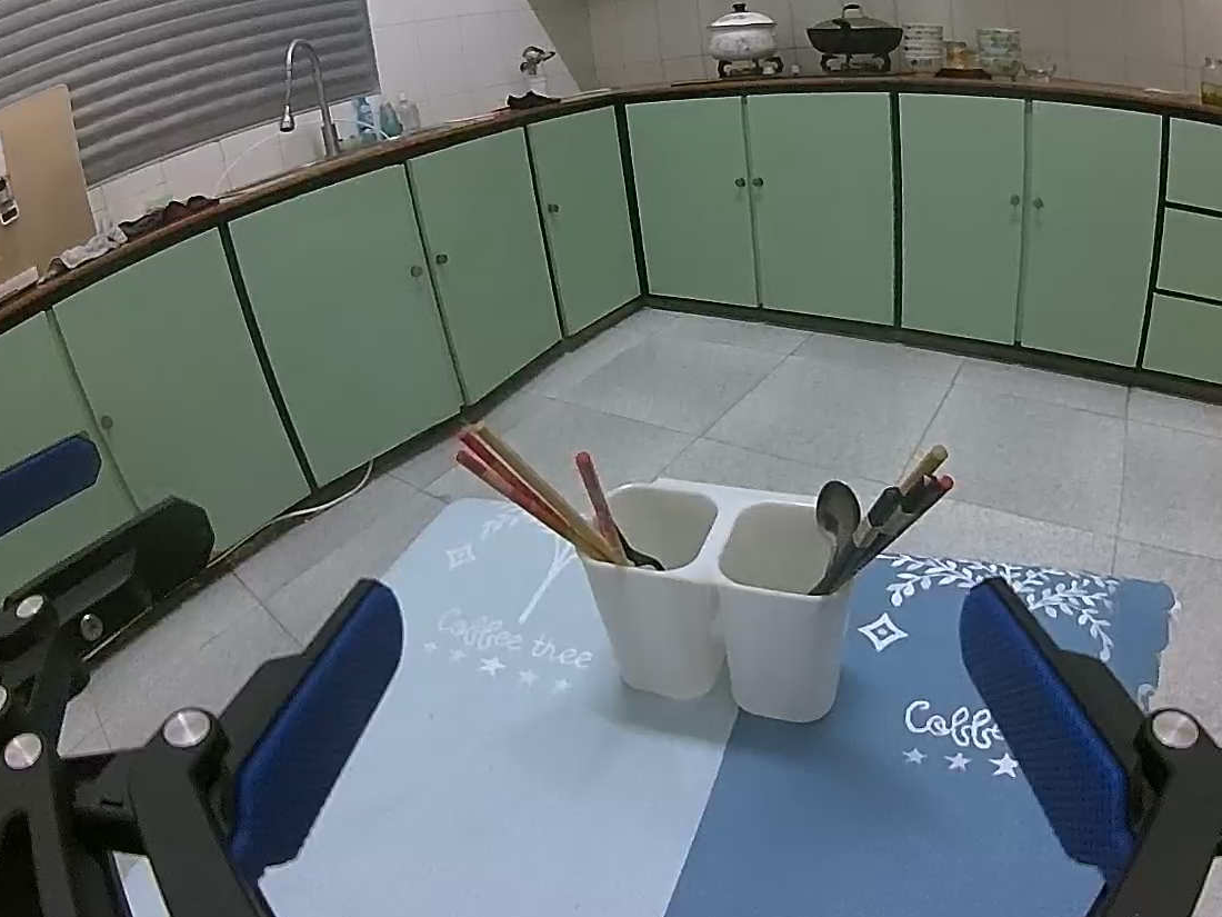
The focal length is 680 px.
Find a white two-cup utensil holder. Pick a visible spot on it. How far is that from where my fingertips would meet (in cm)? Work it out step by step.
Where the fingertips would meet: pixel (689, 586), depth ≈ 12.9 cm
White two-cup utensil holder: pixel (738, 556), depth ≈ 36.9 cm
Ahead = object depth − fingertip depth = 36.9 − 12.9 = 24.0 cm
Right of the fingertips ≈ 2.9 cm
Down from the fingertips ≈ 5.0 cm
Total distance = √(ahead² + right² + down²) = √(24.0² + 2.9² + 5.0²) = 24.7 cm
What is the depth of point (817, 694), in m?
0.368
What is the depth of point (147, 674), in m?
1.036
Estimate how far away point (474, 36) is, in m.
2.211
